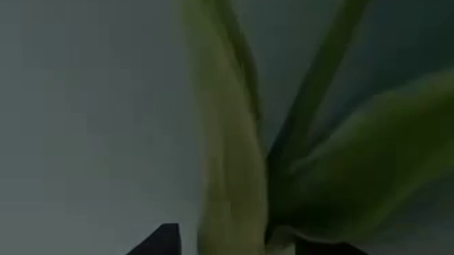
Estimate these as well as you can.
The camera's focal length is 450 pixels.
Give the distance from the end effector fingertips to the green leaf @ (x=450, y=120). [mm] Looks like 52 millimeters.
